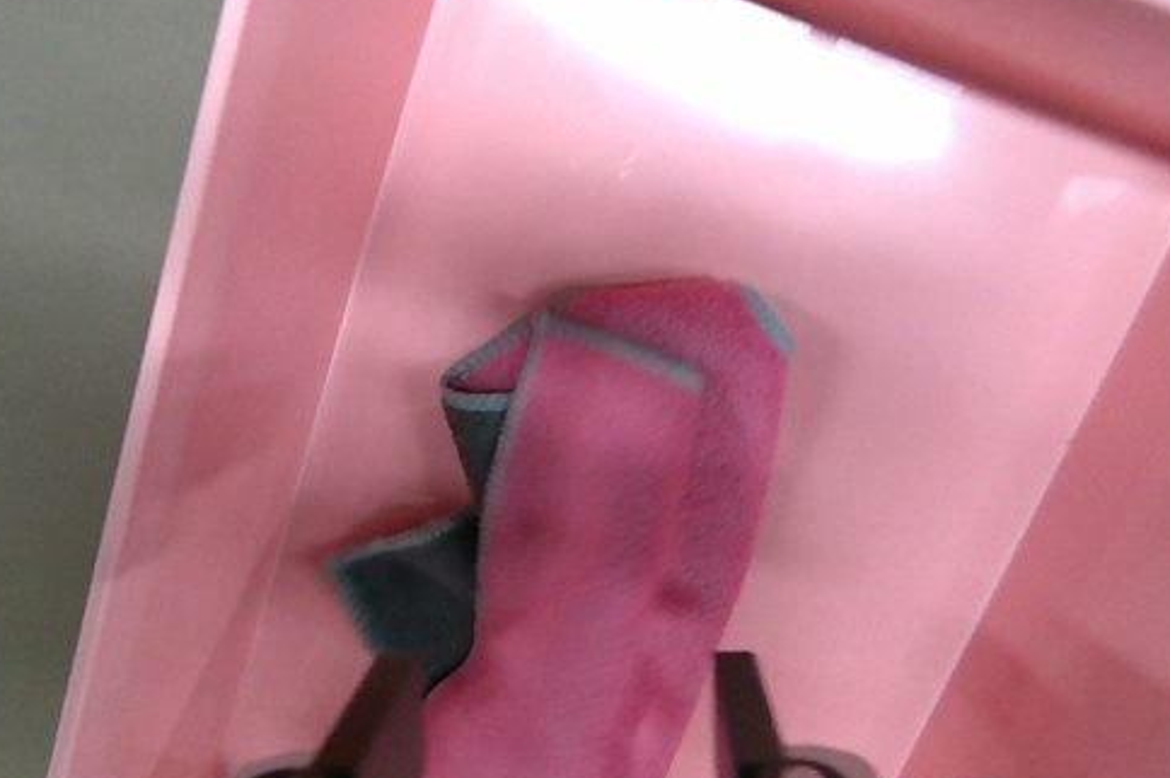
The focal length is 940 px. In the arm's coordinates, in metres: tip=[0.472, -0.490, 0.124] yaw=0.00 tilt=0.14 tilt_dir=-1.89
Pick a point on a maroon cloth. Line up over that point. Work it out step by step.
Maroon cloth: at (603, 569)
Spot straight below the gripper: (603, 478)
Offset right in the image ≈ -0.001 m
Offset up in the image ≈ -0.027 m
Image right, in the arm's axes = (cos(yaw), sin(yaw)) = (cos(0.00), sin(0.00)) = (1.000, 0.000)
Image up, in the arm's axes = (-sin(yaw), cos(yaw)) = (0.000, 1.000)
Move = offset right × image right + offset up × image up = -0.001 × (1.000, 0.000) + (-0.027) × (0.000, 1.000) = (-0.001, -0.027) m
Goal = tip + move = (0.472, -0.490) + (-0.001, -0.027) = (0.471, -0.517) m
Distance to move = √((-0.001)² + (-0.027)²) = 0.027 m
Lined up before the move (within 0.02 m)? 0.027 ≥ 0.02, so no
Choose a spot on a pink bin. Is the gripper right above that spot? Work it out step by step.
Pink bin: at (262, 254)
Spot straight below the gripper: (603, 478)
Offset right in the image ≈ -0.073 m
Offset up in the image ≈ 0.069 m
Image right, in the arm's axes = (cos(yaw), sin(yaw)) = (cos(0.00), sin(0.00)) = (1.000, 0.000)
Image up, in the arm's axes = (-sin(yaw), cos(yaw)) = (0.000, 1.000)
Move = offset right × image right + offset up × image up = -0.073 × (1.000, 0.000) + 0.069 × (0.000, 1.000) = (-0.073, 0.069) m
Goal = tip + move = (0.472, -0.490) + (-0.073, 0.069) = (0.399, -0.421) m
Distance to move = √((-0.073)² + 0.069²) = 0.100 m
Lined up (within 0.02 m)? 0.100 ≥ 0.02, so no
